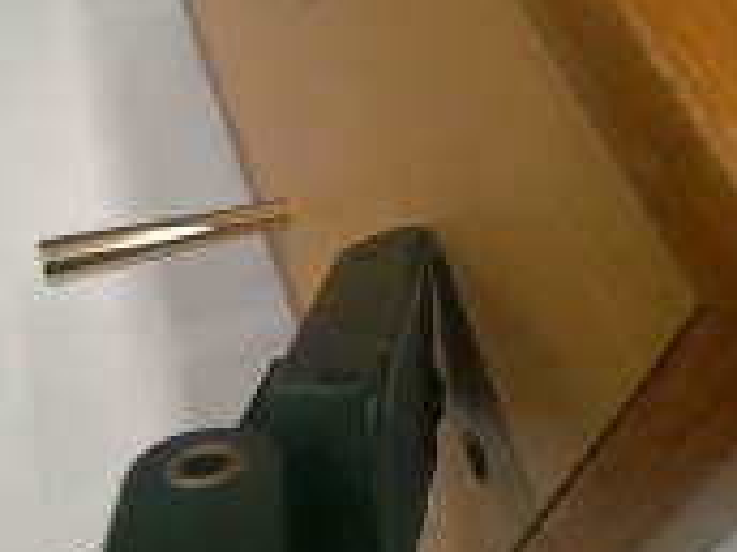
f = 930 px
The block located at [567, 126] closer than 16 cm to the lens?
Yes
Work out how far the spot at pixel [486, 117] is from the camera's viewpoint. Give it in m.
Around 0.075 m.
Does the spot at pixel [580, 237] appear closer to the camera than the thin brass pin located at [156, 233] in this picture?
Yes
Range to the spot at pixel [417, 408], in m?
Depth: 0.083 m.
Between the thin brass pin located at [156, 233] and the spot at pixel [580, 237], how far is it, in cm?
12.6 cm or so.
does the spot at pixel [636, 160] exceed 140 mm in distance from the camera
No
